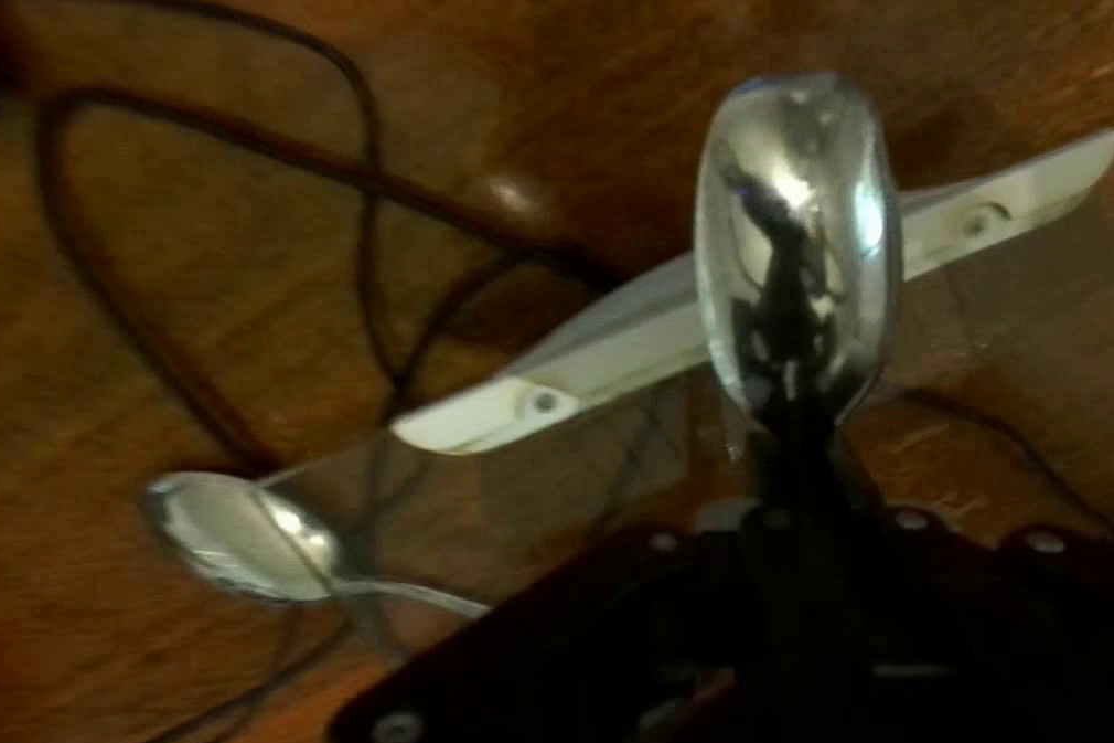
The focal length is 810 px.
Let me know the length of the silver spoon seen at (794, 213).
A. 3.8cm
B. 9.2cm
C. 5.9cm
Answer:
C. 5.9cm
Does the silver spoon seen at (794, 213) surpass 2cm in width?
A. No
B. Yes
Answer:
B. Yes
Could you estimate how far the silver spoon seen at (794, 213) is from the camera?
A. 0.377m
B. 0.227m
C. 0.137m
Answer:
C. 0.137m
